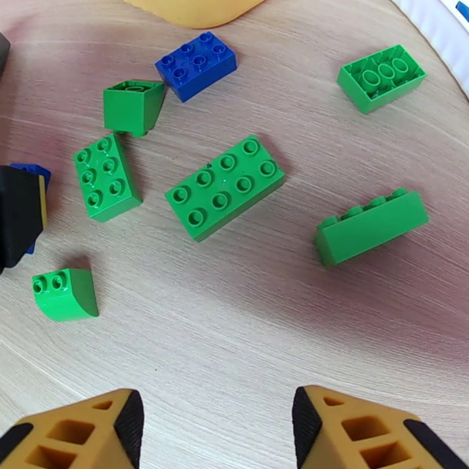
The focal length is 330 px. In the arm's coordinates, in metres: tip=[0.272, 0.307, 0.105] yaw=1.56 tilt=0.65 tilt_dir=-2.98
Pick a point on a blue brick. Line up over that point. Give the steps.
Blue brick: pixel (204, 61)
Going straight down, the gripper lands at: (238, 352)
Offset right in the picture ≈ -0.017 m
Offset up in the picture ≈ 0.185 m
Picture right, in the arm's axes = (cos(yaw), sin(yaw)) = (cos(1.56), sin(1.56)) = (0.011, 1.000)
Picture up, in the arm's axes = (-sin(yaw), cos(yaw)) = (-1.000, 0.011)
Move = offset right · picture right + offset up · picture up = -0.017 · (0.011, 1.000) + 0.185 · (-1.000, 0.011) = (-0.185, -0.015) m
New position = tip + move = (0.272, 0.307) + (-0.185, -0.015) = (0.087, 0.292) m
Distance to move = √((-0.185)² + (-0.015)²) = 0.186 m
Lined up already (within 0.02 m)? 0.186 ≥ 0.02, so no
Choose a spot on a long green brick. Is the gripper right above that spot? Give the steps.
Long green brick: pixel (366, 227)
Going straight down, the gripper lands at: (238, 352)
Offset right in the picture ≈ 0.069 m
Offset up in the picture ≈ 0.067 m
Picture right, in the arm's axes = (cos(yaw), sin(yaw)) = (cos(1.56), sin(1.56)) = (0.011, 1.000)
Picture up, in the arm's axes = (-sin(yaw), cos(yaw)) = (-1.000, 0.011)
Move = offset right · picture right + offset up · picture up = 0.069 · (0.011, 1.000) + 0.067 · (-1.000, 0.011) = (-0.066, 0.070) m
New position = tip + move = (0.272, 0.307) + (-0.066, 0.070) = (0.206, 0.377) m
Distance to move = √((-0.066)² + 0.070²) = 0.096 m
Lined up (within 0.02 m)? 0.096 ≥ 0.02, so no
